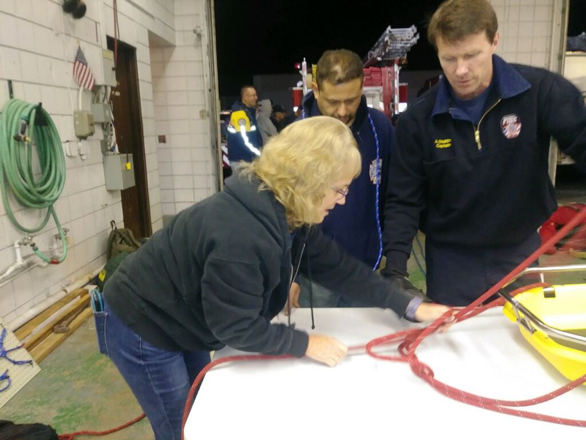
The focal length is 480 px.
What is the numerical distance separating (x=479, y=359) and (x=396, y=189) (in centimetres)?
62

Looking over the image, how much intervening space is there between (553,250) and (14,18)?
3.59 metres

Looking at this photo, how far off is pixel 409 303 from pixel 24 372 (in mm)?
2100

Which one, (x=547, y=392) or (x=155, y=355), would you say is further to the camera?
(x=155, y=355)

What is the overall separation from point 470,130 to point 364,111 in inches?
16.7

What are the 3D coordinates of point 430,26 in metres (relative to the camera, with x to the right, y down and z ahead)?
(0.39, -0.54, 1.34)

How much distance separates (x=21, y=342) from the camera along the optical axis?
2539mm

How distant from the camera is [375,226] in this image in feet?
5.80

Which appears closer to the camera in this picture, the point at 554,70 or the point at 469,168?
the point at 469,168

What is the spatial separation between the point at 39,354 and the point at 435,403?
7.81ft

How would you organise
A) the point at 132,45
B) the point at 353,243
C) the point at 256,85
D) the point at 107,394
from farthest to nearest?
the point at 256,85, the point at 132,45, the point at 107,394, the point at 353,243

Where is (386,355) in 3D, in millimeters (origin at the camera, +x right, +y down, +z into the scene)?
(221, 320, 1124)

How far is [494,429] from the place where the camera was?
855 millimetres

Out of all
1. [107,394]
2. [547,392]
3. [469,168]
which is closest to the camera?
[547,392]

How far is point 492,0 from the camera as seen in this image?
5410mm

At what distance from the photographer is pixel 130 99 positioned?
4.59 meters

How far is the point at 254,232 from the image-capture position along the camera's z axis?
0.95m

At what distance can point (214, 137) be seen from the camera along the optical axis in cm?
579

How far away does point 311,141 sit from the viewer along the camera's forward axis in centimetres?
99

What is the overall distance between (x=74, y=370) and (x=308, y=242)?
1.87 meters

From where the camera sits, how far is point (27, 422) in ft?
6.76

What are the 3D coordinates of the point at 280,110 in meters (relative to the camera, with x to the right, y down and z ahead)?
(-0.21, -1.80, 7.82)
